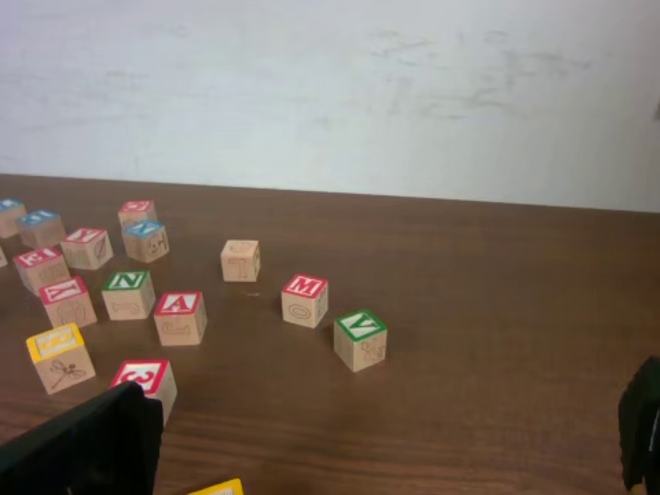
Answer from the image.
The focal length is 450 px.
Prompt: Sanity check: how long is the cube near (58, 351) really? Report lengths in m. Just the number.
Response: 0.042

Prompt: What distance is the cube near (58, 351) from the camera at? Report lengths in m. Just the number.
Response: 0.299

